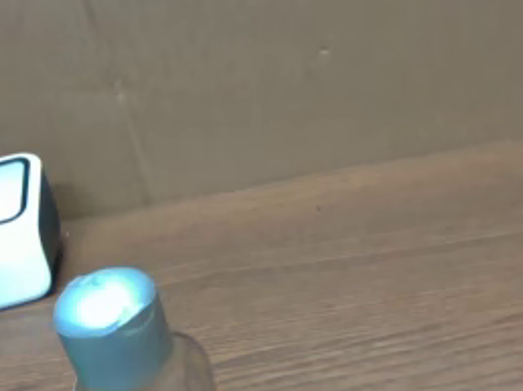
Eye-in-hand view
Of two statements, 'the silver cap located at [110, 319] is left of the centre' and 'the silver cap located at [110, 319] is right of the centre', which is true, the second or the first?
the first
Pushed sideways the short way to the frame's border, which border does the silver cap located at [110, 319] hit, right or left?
left
